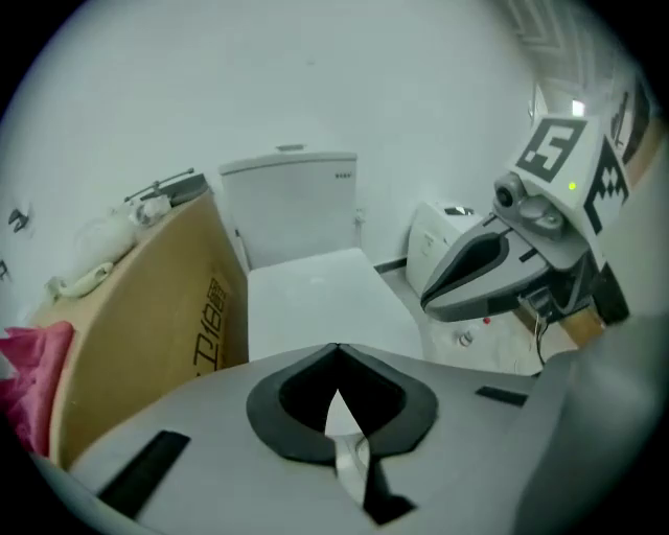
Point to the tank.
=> [294, 204]
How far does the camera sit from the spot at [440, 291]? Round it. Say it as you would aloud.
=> Twelve centimetres.
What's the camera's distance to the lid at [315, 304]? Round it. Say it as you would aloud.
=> Thirty-five centimetres.
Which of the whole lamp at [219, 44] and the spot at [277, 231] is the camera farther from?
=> Not visible.
